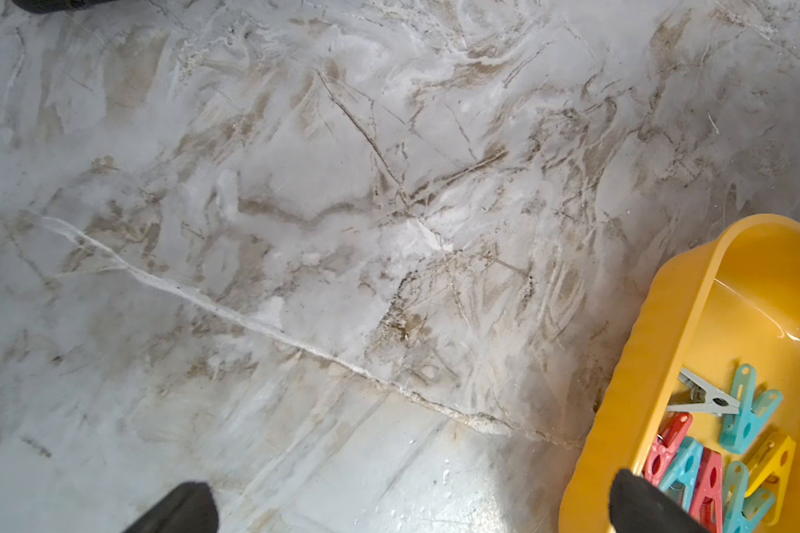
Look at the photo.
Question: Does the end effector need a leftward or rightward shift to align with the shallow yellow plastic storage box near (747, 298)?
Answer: Right

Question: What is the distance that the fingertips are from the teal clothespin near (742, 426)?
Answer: 11.5 inches

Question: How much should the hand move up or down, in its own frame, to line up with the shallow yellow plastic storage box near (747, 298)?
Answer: Down: 2.8 inches

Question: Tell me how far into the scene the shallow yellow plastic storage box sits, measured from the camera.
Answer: 12.0 inches

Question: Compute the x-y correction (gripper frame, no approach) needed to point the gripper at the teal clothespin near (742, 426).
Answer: Right: 8.7 inches / down: 5.1 inches

